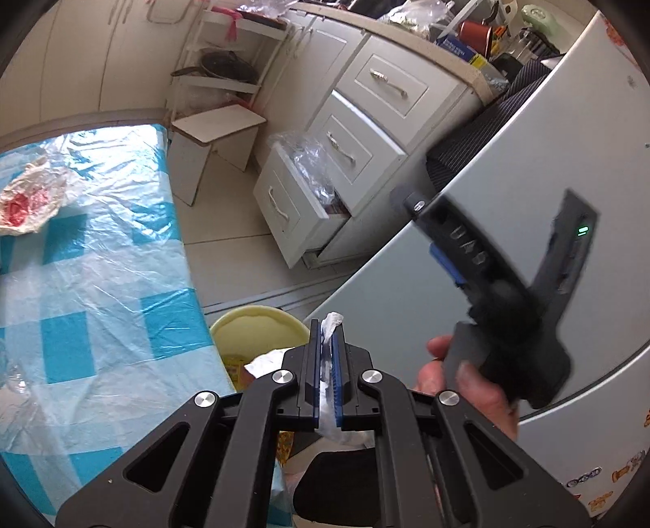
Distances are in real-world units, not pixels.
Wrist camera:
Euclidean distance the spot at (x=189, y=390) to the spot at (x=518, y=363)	21.0 centimetres
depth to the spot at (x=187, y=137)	59.2 centimetres
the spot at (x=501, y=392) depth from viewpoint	8.8 centimetres
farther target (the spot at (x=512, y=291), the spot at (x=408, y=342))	the spot at (x=408, y=342)
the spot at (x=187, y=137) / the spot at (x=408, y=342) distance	77.4 centimetres
